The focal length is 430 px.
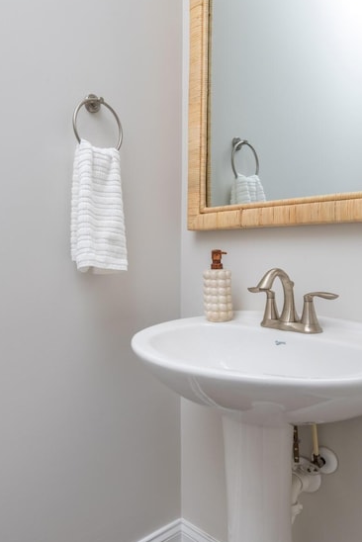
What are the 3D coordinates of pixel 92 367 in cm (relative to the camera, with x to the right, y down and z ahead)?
(-24, 26, 116)

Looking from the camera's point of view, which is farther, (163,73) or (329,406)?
(163,73)

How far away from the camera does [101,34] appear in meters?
1.13

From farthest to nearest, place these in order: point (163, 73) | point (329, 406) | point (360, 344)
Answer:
point (163, 73), point (360, 344), point (329, 406)

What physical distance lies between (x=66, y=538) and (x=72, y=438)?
252mm

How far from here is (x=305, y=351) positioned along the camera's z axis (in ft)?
3.15

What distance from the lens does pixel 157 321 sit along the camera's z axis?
1.32m

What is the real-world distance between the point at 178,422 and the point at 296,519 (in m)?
0.43

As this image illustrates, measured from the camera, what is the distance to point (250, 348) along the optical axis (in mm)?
1035

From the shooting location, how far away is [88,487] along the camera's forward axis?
3.83ft

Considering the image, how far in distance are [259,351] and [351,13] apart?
0.81m

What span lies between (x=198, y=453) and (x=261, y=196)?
2.64ft

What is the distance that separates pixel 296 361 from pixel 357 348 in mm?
133

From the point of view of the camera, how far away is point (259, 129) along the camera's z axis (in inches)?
46.9

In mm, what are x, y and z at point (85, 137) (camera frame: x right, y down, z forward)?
(-255, -353, 1115)

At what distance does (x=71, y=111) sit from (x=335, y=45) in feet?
2.16

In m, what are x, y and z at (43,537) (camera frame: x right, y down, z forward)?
(-0.34, 0.66, 1.07)

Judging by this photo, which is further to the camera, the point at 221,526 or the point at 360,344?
the point at 221,526

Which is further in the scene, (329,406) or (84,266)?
(84,266)

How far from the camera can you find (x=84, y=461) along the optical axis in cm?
116

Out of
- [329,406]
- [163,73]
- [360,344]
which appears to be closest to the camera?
[329,406]

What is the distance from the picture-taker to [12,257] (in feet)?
3.21

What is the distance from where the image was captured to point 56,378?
108 cm
